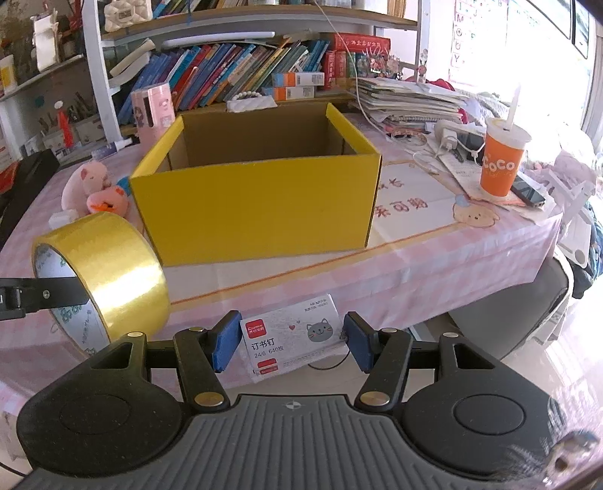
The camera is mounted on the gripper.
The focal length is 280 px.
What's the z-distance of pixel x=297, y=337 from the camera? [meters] Approx. 0.134m.
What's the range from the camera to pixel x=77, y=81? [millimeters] Approx. 635mm.
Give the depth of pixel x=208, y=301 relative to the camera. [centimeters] Approx. 27.2cm.
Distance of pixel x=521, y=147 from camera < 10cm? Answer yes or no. No.
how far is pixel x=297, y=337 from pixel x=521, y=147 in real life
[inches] Approx. 17.9in.
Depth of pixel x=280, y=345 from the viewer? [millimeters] Approx. 131mm.
